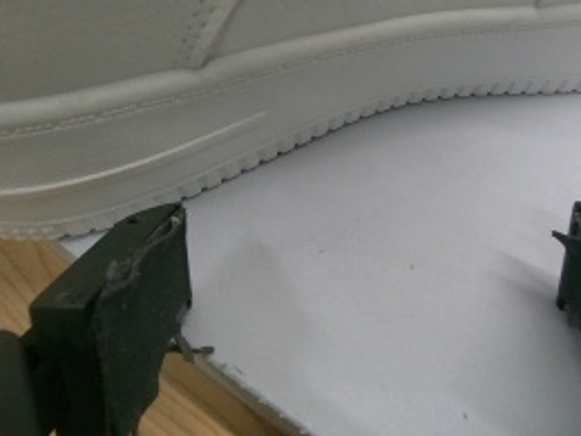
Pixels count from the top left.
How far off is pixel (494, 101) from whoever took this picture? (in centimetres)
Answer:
Roughly 13.6cm.
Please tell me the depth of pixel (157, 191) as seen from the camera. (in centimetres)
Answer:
Pixel (157, 191) sits about 11.2cm away.
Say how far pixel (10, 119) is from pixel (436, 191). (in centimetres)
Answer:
My estimate is 9.1cm.
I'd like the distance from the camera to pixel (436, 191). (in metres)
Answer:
0.119m.
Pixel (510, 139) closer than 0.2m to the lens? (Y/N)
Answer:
Y.
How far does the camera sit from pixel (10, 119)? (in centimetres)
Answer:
9.0cm.
